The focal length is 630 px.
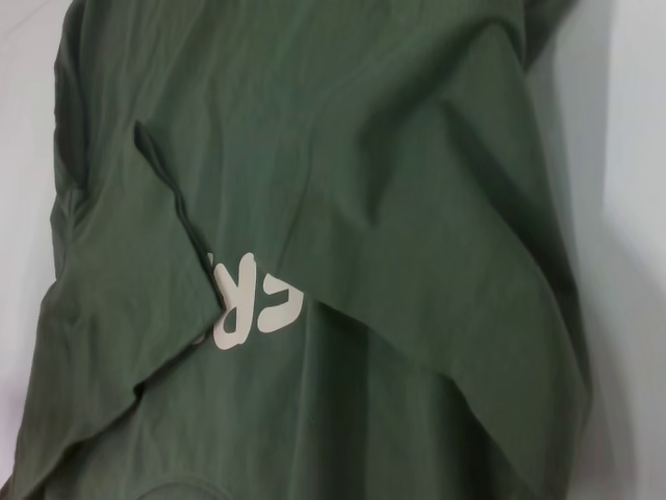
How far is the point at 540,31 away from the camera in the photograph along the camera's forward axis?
0.828 feet

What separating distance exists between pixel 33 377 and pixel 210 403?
0.685ft

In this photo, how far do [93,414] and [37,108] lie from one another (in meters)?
0.357

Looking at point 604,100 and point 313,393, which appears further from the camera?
point 313,393

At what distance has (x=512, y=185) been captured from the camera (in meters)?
0.225

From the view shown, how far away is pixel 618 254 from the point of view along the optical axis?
212 millimetres

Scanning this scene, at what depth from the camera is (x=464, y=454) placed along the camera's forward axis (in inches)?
8.55

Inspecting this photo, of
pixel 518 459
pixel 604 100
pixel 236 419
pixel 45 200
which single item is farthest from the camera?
pixel 45 200

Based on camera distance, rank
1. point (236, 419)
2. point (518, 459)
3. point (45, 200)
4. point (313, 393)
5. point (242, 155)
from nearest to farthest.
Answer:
point (518, 459)
point (313, 393)
point (236, 419)
point (242, 155)
point (45, 200)

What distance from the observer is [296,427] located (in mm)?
282

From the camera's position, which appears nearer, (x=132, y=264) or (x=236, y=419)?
(x=236, y=419)

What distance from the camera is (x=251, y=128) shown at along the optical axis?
1.198 ft

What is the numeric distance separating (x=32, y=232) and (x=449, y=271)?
45.1 cm

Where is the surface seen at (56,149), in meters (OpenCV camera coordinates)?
(-0.223, -0.082, 0.503)

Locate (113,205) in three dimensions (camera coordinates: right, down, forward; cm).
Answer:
(-15.9, -3.3, 44.8)

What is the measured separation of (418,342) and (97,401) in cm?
25.8

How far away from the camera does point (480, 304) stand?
21.7cm

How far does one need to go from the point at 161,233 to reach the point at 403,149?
0.206m

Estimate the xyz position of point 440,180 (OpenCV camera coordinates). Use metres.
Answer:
(0.038, -0.027, 0.238)

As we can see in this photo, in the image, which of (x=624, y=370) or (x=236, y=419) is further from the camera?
(x=236, y=419)

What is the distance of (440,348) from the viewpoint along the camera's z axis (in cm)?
22.5

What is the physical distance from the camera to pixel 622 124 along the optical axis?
22.1 cm

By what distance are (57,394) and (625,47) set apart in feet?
1.318
